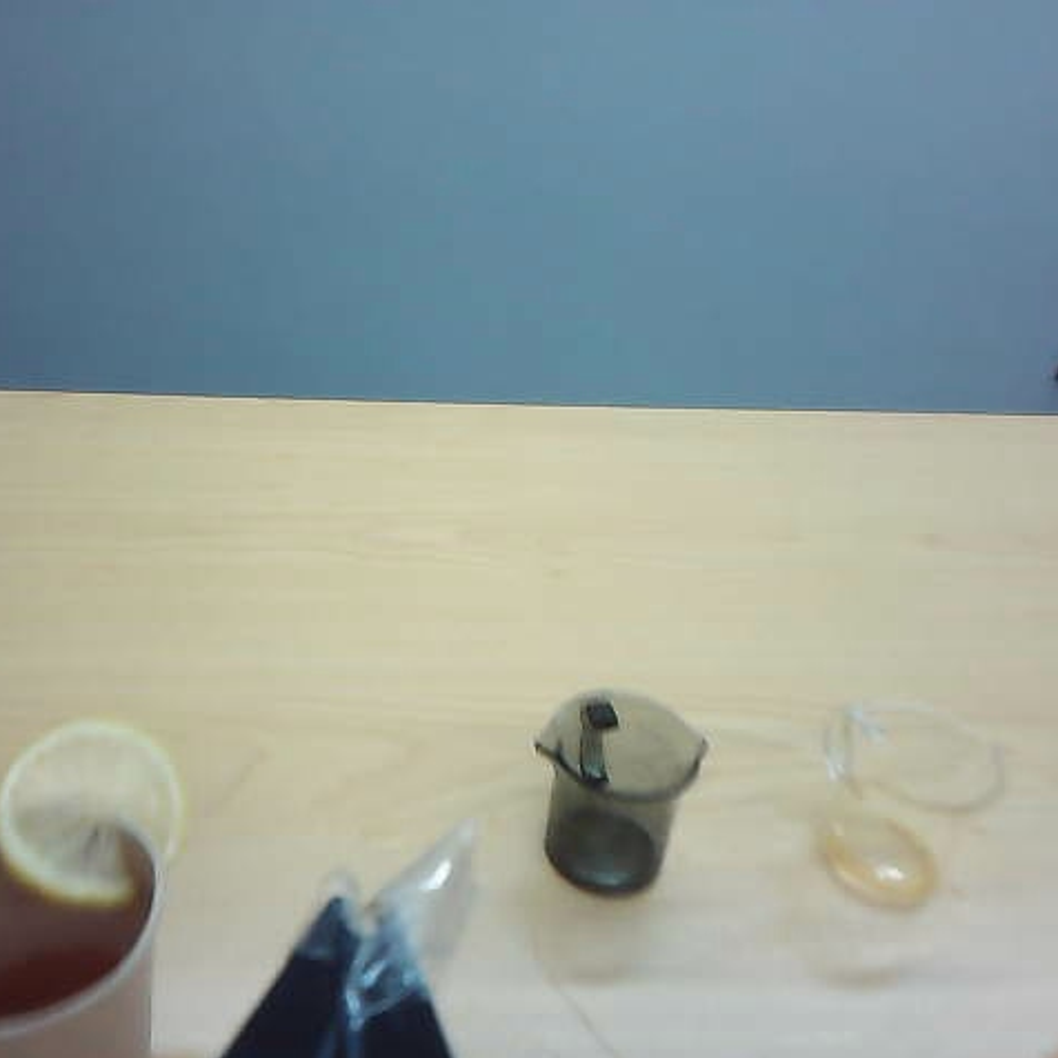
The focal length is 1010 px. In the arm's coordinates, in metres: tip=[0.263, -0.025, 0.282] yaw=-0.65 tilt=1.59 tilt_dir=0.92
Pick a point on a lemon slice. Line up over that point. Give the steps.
Lemon slice: at (87, 810)
Where the gripper would land: below the picture
Offset right in the picture ≈ -0.101 m
Offset up in the picture ≈ 0.164 m
Picture right, in the arm's axes = (cos(yaw), sin(yaw)) = (cos(-0.65), sin(-0.65)) = (0.796, -0.605)
Picture up, in the arm's axes = (-sin(yaw), cos(yaw)) = (0.605, 0.796)
Move = offset right · picture right + offset up · picture up = -0.101 · (0.796, -0.605) + 0.164 · (0.605, 0.796) = (0.019, 0.192) m
Target = tip + move = (0.263, -0.025) + (0.019, 0.192) = (0.282, 0.167) m
Length of the move = √(0.019² + 0.192²) = 0.193 m
Lined up already (within 0.02 m)? 0.193 ≥ 0.02, so no
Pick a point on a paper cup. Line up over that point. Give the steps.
Paper cup: at (14, 979)
Where the gripper would land: below the picture
Offset right in the picture ≈ -0.126 m
Offset up in the picture ≈ 0.148 m
Picture right, in the arm's axes = (cos(yaw), sin(yaw)) = (cos(-0.65), sin(-0.65)) = (0.796, -0.605)
Picture up, in the arm's axes = (-sin(yaw), cos(yaw)) = (0.605, 0.796)
Move = offset right · picture right + offset up · picture up = -0.126 · (0.796, -0.605) + 0.148 · (0.605, 0.796) = (-0.011, 0.194) m
Target = tip + move = (0.263, -0.025) + (-0.011, 0.194) = (0.252, 0.169) m
Length of the move = √((-0.011)² + 0.194²) = 0.194 m
Lined up already (within 0.02 m)? 0.194 ≥ 0.02, so no
